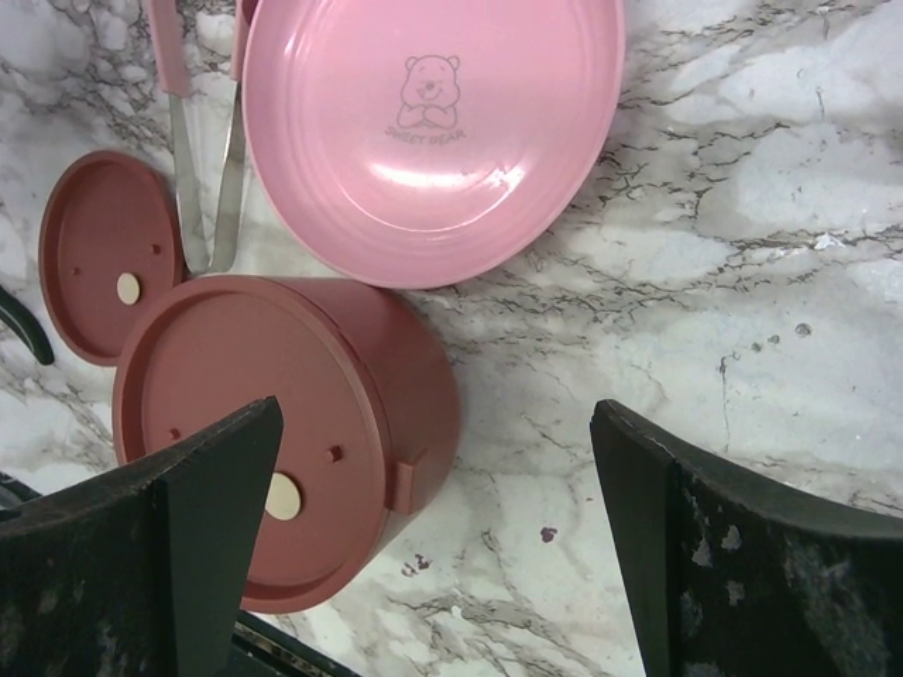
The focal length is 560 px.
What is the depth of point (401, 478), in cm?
21.0
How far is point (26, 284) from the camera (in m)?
0.429
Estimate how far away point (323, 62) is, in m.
0.300
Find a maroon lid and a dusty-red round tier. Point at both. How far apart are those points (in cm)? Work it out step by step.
Maroon lid: at (110, 246), depth ≈ 38.2 cm
Dusty-red round tier: at (356, 370), depth ≈ 20.5 cm
Offset across the image ≈ 21.8 cm
Depth offset = 38.2 - 20.5 = 17.7 cm
Distance = sqrt(offset across the image^2 + depth offset^2) = sqrt(21.8^2 + 17.7^2) = 28.1 cm
